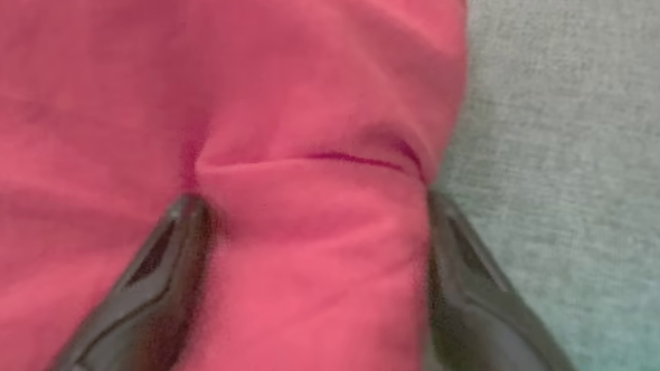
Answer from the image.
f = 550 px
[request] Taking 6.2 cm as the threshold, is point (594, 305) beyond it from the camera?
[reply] yes
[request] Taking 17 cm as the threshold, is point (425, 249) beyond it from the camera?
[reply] no
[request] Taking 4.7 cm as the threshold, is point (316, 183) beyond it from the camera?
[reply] yes
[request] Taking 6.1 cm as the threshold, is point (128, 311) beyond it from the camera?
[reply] yes
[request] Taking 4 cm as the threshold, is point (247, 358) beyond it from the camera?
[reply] yes
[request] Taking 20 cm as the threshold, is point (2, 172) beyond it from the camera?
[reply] no
